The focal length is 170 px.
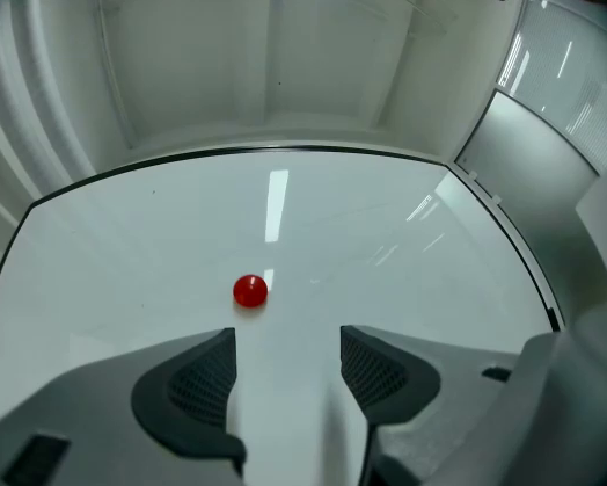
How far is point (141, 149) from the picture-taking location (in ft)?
3.743

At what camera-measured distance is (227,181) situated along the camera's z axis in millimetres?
240

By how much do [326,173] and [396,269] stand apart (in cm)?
19.4

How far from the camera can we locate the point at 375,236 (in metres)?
0.224

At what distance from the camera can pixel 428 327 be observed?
0.529ft

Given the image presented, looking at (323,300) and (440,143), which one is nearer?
(323,300)

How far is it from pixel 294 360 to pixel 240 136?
180.1 cm

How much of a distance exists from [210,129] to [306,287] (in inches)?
77.95

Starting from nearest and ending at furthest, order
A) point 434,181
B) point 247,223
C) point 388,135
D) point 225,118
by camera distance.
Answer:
1. point 247,223
2. point 434,181
3. point 225,118
4. point 388,135

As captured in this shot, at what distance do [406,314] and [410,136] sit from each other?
8.747ft

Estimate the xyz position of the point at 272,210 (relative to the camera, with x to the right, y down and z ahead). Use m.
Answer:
(-0.039, -0.042, 0.219)

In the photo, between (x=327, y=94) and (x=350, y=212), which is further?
(x=327, y=94)

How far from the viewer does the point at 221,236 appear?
183 millimetres

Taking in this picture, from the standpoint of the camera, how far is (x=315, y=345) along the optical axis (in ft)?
0.451

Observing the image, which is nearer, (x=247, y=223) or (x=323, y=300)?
(x=323, y=300)

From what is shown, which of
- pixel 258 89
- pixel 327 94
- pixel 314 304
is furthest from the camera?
pixel 327 94

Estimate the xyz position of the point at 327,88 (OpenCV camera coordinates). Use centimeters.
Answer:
(30.1, -178.3, 164.8)

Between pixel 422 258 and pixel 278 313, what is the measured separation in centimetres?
20.3

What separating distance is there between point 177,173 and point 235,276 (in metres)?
0.219

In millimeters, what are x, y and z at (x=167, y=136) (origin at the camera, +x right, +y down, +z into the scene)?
(-1332, -1074, 1295)

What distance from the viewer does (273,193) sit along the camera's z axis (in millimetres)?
239

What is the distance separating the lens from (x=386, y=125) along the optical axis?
2.230 m

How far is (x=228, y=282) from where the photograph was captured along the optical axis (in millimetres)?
155
